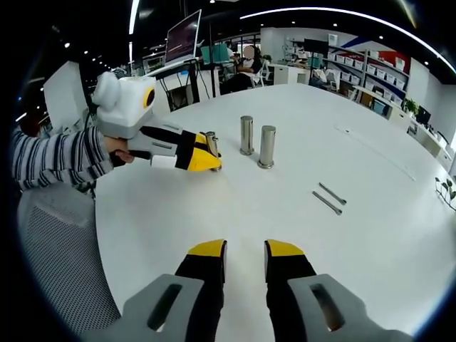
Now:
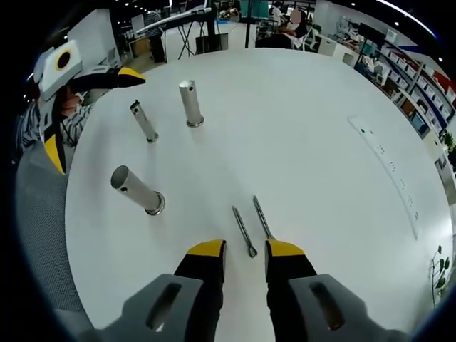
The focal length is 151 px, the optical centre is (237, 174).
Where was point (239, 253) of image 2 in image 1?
[331, 217]
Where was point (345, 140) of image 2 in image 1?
[340, 140]
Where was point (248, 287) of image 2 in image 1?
[348, 235]
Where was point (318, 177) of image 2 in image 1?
[340, 164]
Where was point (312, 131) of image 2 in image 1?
[321, 141]
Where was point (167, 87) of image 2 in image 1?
hidden
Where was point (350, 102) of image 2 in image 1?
[329, 115]
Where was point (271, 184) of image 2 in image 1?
[321, 175]
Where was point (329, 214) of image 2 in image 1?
[357, 181]
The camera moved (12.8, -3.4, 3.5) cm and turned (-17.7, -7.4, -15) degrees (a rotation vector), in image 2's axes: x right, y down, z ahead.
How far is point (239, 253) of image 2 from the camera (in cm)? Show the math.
Same point in image 1: (331, 217)
Lens distortion: too large to triangulate
Estimated depth ≈ 12.5 cm
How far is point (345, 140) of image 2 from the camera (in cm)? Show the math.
Same point in image 1: (340, 140)
Lens distortion: too large to triangulate
Estimated depth ≈ 19.5 cm
